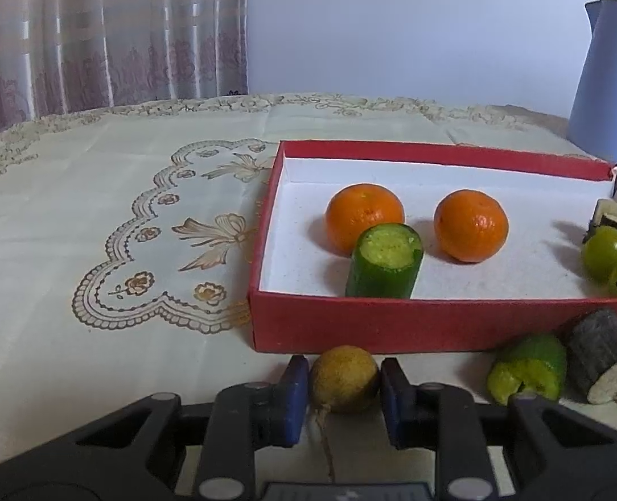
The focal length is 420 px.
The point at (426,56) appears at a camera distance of 107cm.
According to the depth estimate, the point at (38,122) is 56cm from the camera.
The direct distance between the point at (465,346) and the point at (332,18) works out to 118cm.
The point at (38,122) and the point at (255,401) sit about 67cm from each other.
